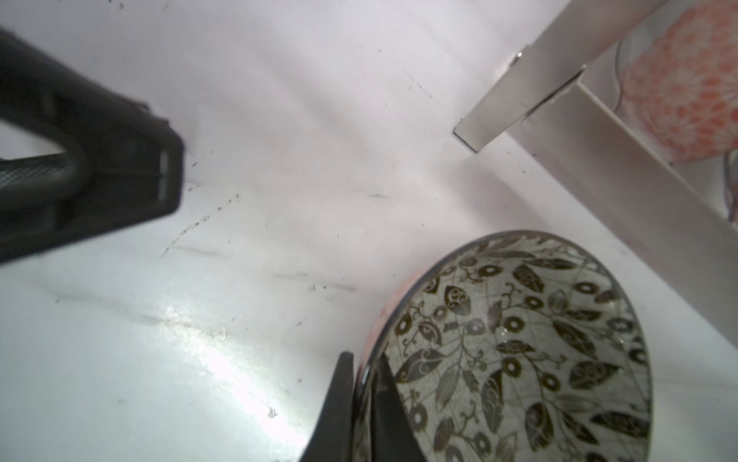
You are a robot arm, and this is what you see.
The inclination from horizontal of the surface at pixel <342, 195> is 0 deg.
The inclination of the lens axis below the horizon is 80 deg.
